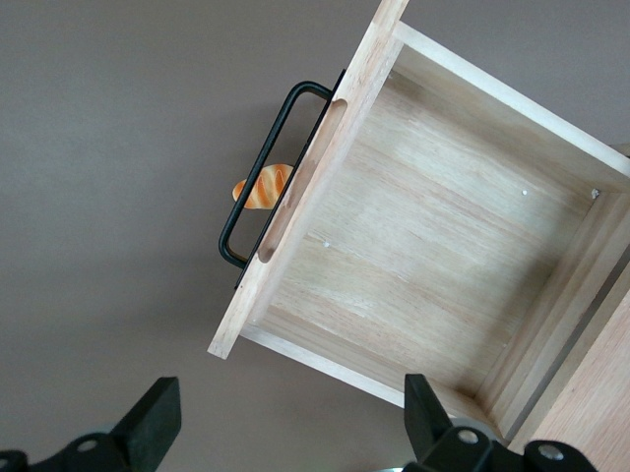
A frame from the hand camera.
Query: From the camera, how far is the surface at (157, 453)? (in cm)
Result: 12.7 centimeters.
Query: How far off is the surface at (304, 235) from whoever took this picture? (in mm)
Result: That's 399 millimeters.
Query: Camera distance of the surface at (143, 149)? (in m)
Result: I'd say 0.561 meters.
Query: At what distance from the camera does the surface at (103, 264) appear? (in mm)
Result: It's 592 millimeters away.
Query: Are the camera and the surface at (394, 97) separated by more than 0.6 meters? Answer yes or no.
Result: No
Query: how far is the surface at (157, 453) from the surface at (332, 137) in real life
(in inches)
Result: approx 9.0 inches
